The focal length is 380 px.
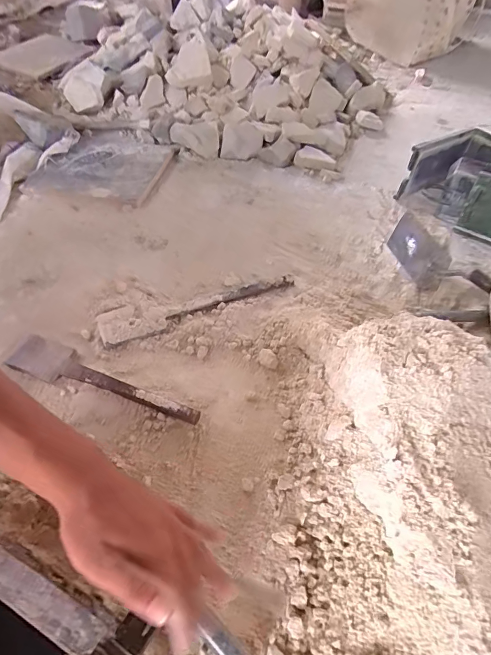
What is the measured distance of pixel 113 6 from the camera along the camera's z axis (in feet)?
4.145

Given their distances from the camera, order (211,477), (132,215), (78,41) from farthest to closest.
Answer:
(78,41)
(132,215)
(211,477)

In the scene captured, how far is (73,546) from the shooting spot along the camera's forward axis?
274 mm

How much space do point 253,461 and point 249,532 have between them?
0.268ft

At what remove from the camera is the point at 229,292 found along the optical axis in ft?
2.063

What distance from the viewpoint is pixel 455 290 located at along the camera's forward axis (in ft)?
2.207

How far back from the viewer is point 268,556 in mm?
396

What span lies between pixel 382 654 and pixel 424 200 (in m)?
0.823

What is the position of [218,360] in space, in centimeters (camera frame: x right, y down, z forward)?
(-4.0, 4.9, 55.9)

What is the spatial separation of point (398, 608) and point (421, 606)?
0.021 metres

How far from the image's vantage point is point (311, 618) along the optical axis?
35.4 cm

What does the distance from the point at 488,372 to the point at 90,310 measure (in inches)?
21.53

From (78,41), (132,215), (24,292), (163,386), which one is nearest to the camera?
(163,386)

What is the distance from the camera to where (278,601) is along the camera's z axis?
0.372 m

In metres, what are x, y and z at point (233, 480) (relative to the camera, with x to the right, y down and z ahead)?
(-0.015, 0.183, 0.452)

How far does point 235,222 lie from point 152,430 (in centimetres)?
45.9

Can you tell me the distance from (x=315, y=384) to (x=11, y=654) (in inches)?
16.23

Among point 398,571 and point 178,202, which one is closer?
point 398,571

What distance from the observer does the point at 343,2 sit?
53.37 inches

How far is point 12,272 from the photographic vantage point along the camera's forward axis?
25.30 inches

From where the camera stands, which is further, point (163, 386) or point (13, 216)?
point (13, 216)

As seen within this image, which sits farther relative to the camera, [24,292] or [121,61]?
[121,61]

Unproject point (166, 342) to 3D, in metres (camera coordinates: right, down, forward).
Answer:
(-0.115, 0.023, 0.566)
